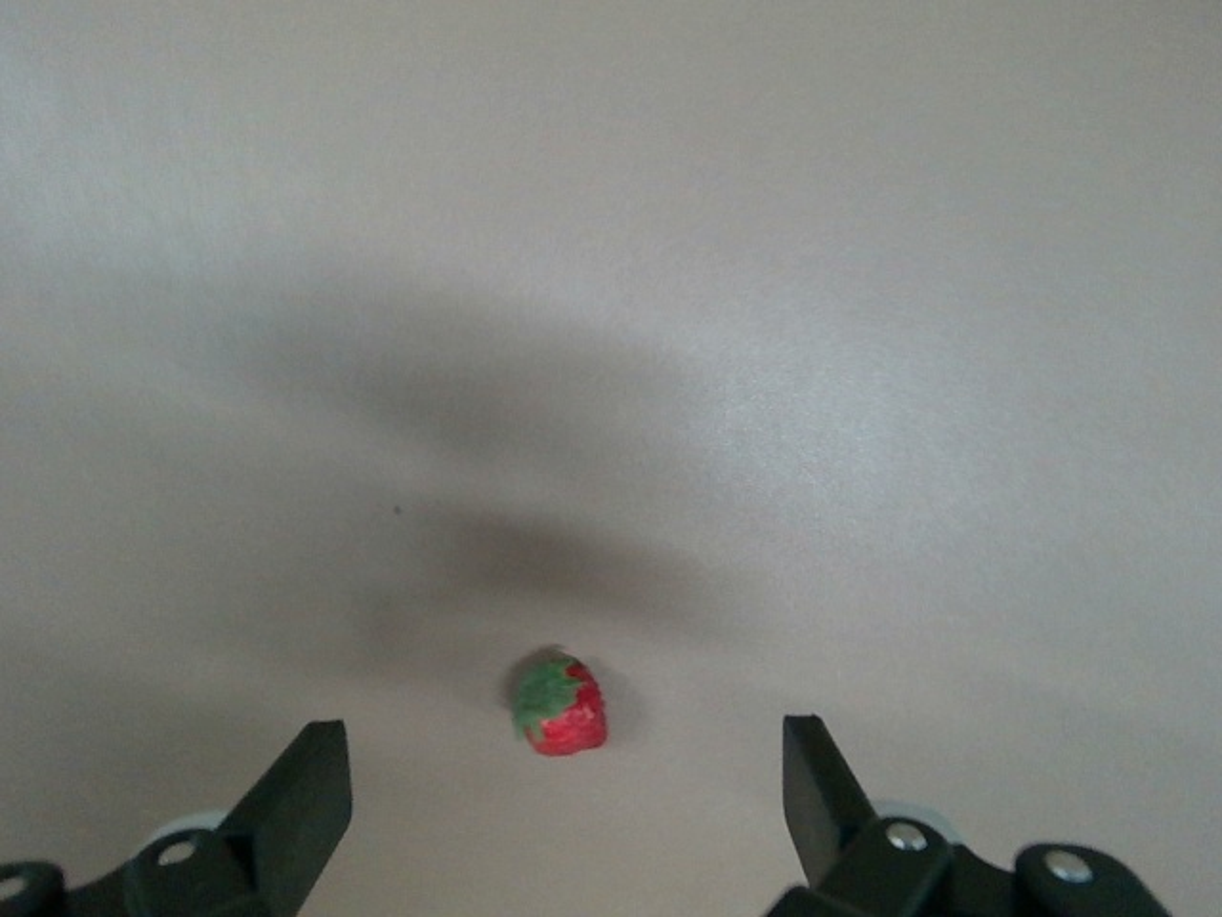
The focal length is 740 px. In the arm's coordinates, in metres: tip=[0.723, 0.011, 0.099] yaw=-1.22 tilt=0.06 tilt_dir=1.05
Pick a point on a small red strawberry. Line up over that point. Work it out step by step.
Small red strawberry: pixel (558, 698)
Going straight down, the gripper lands at: (594, 605)
Error right in the image: about -0.011 m
Error up in the image: about -0.025 m
Image right, in the arm's axes = (cos(yaw), sin(yaw)) = (cos(-1.22), sin(-1.22)) = (0.344, -0.939)
Image up, in the arm's axes = (-sin(yaw), cos(yaw)) = (0.939, 0.344)
Move = error right * image right + error up * image up = -0.011 * (0.344, -0.939) + (-0.025) * (0.939, 0.344) = (-0.027, 0.002) m
Target = tip + move = (0.723, 0.011) + (-0.027, 0.002) = (0.696, 0.013) m
Distance to move = sqrt((-0.027)^2 + 0.002^2) = 0.027 m
Lined up to begin with (within 0.02 m)? 0.027 >= 0.02, so no
